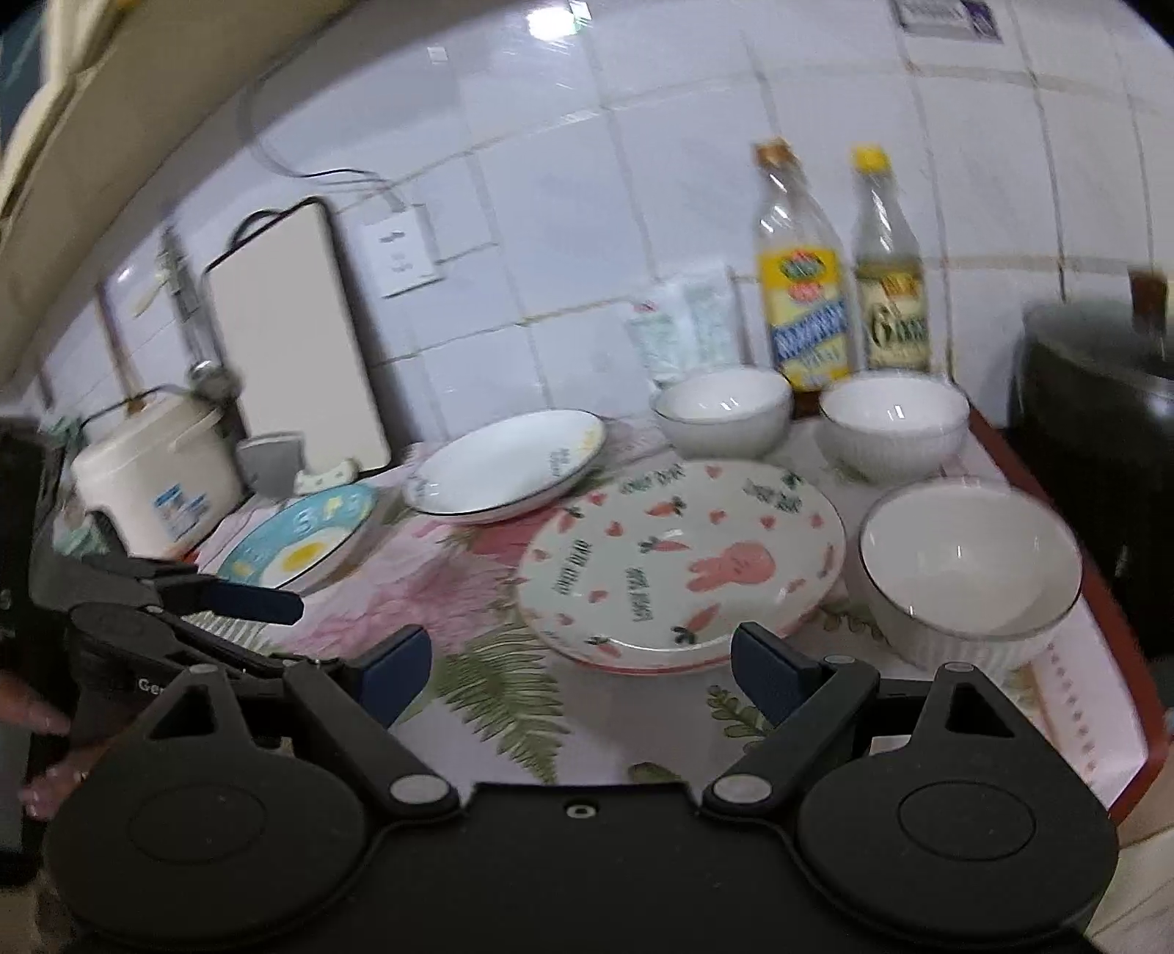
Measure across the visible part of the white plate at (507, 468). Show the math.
Real size ≈ 19.9 cm
Edge pixels: (409, 504), (605, 433)
Size in the image = √((605 − 409)² + (504 − 433)²) = 208 px
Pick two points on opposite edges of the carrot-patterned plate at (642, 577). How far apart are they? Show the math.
Real size ≈ 19.7 cm
Edge pixels: (521, 613), (840, 522)
Size in the image = √((840 − 521)² + (613 − 522)²) = 332 px
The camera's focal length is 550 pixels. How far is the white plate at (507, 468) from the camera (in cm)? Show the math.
Depth = focal length × real size / size in the image = 550 × 19.9 / 208 = 52.6 cm
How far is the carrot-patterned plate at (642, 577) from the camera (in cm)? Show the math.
Depth = focal length × real size / size in the image = 550 × 19.7 / 332 = 32.6 cm
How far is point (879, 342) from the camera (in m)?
0.442
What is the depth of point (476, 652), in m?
0.339
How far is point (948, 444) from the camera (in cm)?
31.1
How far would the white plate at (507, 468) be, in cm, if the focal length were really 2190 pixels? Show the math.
Depth = focal length × real size / size in the image = 2190 × 19.9 / 208 = 209.5 cm
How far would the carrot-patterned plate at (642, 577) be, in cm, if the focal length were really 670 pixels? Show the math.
Depth = focal length × real size / size in the image = 670 × 19.7 / 332 = 39.8 cm
